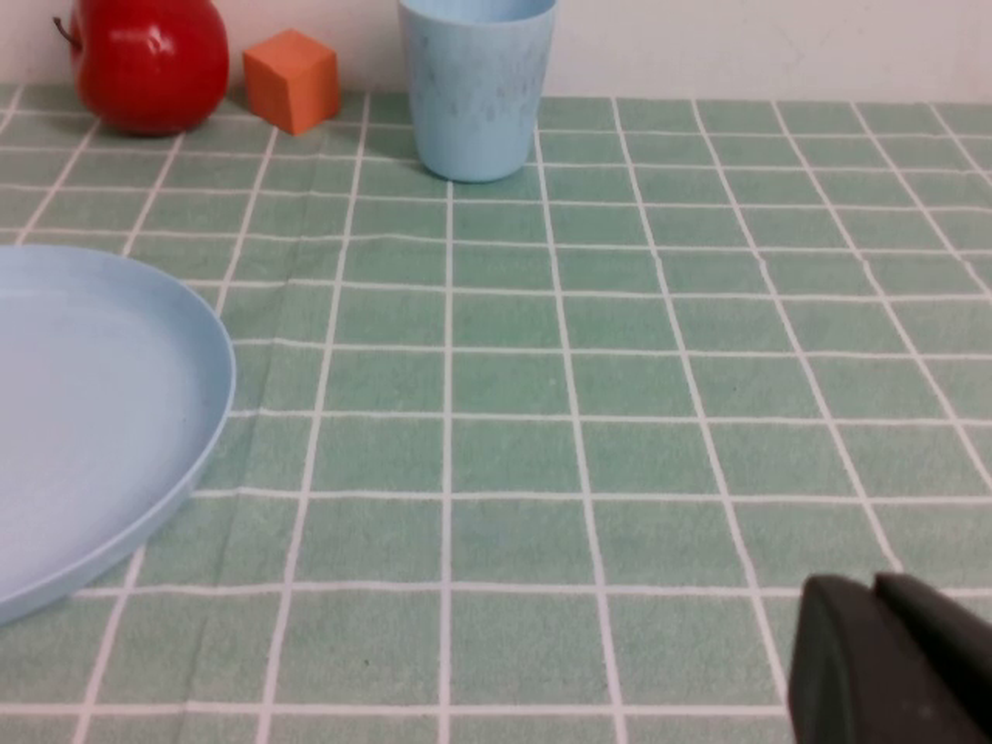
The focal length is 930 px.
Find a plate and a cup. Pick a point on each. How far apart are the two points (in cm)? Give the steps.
Plate: at (115, 357), depth ≈ 37.2 cm
Cup: at (476, 53), depth ≈ 44.6 cm
Difference across the image ≈ 20.4 cm
Depth difference = 44.6 - 37.2 = 7.4 cm
Distance = sqrt(difference across the image^2 + depth difference^2) = sqrt(20.4^2 + 7.4^2) = 21.7 cm
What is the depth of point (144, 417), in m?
0.347
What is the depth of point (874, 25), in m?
0.576
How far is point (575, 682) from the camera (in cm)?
27.7
